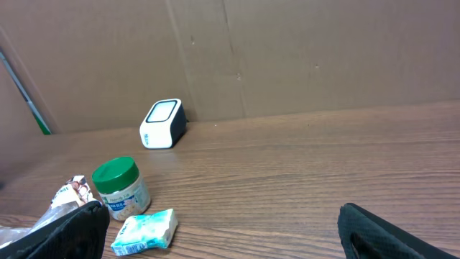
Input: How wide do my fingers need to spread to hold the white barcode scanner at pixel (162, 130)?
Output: 4.6 inches.
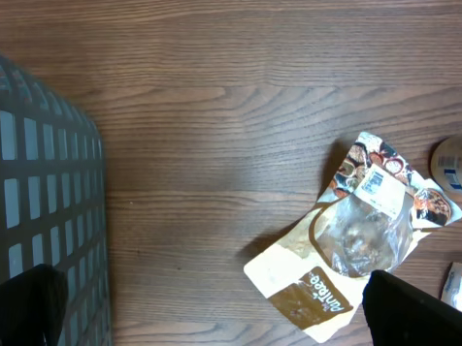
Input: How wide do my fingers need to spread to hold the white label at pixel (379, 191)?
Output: 1.9 inches.
